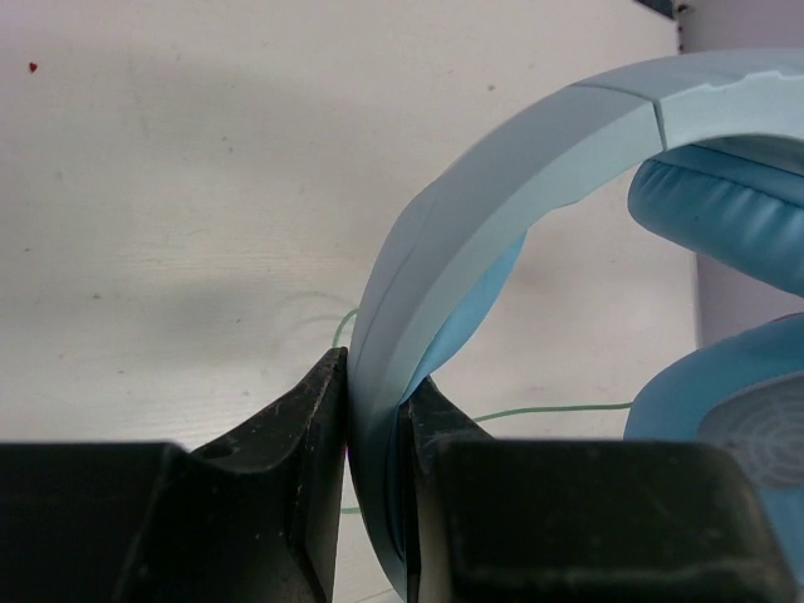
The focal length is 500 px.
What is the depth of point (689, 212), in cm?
11.5
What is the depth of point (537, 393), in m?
0.531
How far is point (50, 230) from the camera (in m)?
0.308
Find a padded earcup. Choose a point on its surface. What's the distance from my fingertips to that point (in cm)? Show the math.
Where the fingertips would meet: pixel (374, 361), depth ~ 14.9 cm
Padded earcup: pixel (724, 206), depth ~ 10.9 cm
Ahead = object depth - fingertip depth = 10.9 - 14.9 = -4.0 cm
Right of the fingertips ~ 7.9 cm
Down from the fingertips ~ -3.9 cm
Straight-line distance = sqrt(ahead**2 + right**2 + down**2) = sqrt((-4.0)**2 + 7.9**2 + (-3.9)**2) = 9.7 cm
